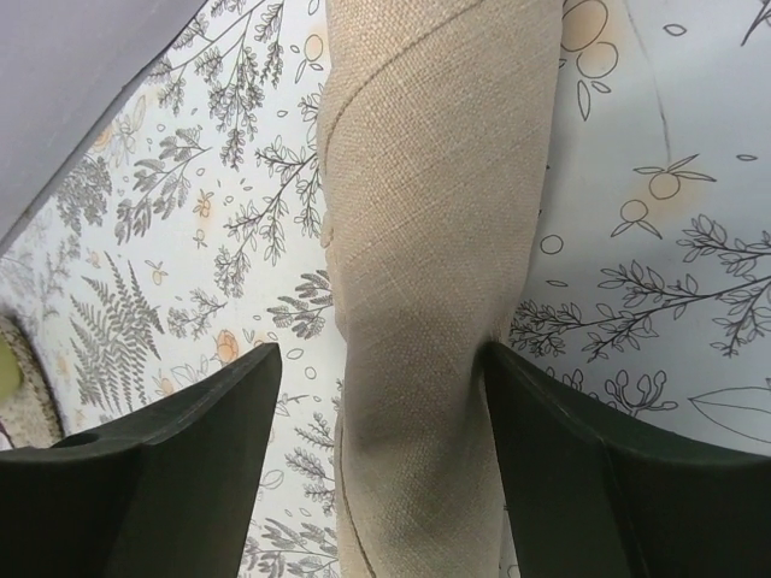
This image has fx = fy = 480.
Prompt: Give the horizontal offset in the image from the fingertips to the beige napkin @ (437, 102).
Response: 13 millimetres to the right

Prompt: Tell me the distance from the viewpoint to the beige napkin @ (437, 102).
[A] 31 millimetres [B] 16 millimetres [C] 110 millimetres [D] 59 millimetres
Response: C

